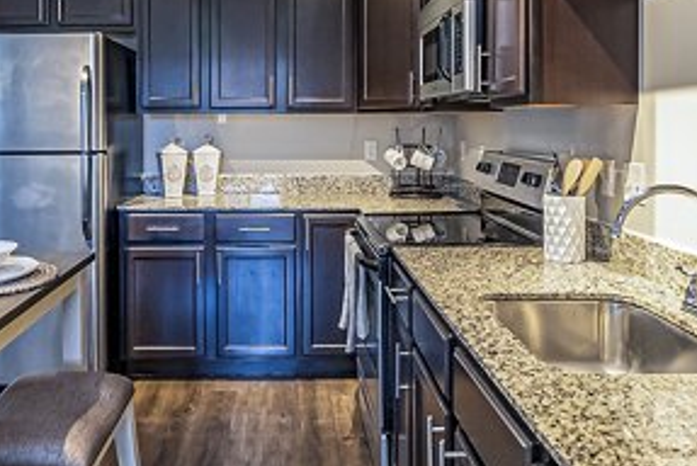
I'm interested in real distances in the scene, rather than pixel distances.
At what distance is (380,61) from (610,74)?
1.93 meters

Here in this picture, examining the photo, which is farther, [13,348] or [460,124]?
[460,124]

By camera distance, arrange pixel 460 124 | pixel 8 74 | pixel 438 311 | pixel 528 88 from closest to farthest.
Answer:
pixel 438 311 → pixel 528 88 → pixel 8 74 → pixel 460 124

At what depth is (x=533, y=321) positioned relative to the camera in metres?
1.84

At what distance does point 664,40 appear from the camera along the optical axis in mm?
2031

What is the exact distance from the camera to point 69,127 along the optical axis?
11.0ft

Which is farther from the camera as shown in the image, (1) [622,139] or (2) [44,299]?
(1) [622,139]

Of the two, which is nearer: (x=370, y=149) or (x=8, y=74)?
(x=8, y=74)

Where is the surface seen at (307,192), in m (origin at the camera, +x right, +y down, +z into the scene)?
(-0.25, -0.24, 4.27)

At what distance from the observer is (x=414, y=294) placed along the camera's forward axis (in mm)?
2133

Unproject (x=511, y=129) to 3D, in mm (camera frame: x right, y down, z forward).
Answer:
(729, -480, 3383)

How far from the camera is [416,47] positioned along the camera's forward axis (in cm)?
385

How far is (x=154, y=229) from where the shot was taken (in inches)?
145

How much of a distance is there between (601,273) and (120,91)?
101 inches

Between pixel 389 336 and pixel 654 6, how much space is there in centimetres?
129

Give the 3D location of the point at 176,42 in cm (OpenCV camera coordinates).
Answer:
(-95, -105, 385)

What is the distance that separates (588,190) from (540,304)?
69cm

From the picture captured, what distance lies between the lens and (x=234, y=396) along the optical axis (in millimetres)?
3612

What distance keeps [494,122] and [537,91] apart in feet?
4.86

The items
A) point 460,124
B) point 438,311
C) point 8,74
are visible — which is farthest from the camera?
point 460,124

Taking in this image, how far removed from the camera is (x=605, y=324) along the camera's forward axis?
73.3 inches

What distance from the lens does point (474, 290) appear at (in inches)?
75.2

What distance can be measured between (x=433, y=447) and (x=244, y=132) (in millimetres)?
2750
